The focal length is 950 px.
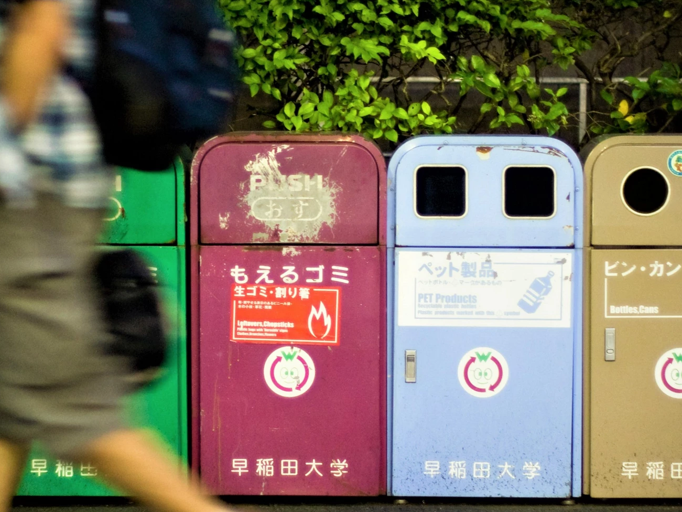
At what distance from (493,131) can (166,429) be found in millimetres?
2900

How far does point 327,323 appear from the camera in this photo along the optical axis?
3.65m

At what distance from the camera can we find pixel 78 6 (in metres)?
1.75

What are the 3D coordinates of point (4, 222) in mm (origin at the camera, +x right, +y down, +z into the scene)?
(-645, -65, 1791)

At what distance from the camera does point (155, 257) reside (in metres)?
3.58

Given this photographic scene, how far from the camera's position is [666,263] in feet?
12.2

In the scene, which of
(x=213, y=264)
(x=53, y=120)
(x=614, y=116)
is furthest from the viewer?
(x=614, y=116)

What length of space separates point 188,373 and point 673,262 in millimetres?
1946

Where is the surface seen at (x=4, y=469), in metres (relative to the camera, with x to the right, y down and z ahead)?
(-0.68, 0.43, 1.87)

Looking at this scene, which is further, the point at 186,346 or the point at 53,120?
the point at 186,346

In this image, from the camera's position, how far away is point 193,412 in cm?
370

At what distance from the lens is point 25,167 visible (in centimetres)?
177

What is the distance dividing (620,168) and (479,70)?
960 mm

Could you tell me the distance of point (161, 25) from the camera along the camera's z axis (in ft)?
6.05

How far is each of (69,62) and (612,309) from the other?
2568 mm

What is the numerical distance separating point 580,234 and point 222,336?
1.43m

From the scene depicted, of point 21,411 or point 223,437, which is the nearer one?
point 21,411

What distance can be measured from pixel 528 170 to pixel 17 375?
2.51 meters

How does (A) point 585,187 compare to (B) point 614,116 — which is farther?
(B) point 614,116

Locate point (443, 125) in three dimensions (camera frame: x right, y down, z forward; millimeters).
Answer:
(469, -599, 4382)

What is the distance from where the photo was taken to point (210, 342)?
3.65 metres

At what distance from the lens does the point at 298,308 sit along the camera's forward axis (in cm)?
364

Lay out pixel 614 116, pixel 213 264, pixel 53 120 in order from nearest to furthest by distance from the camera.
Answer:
pixel 53 120 → pixel 213 264 → pixel 614 116
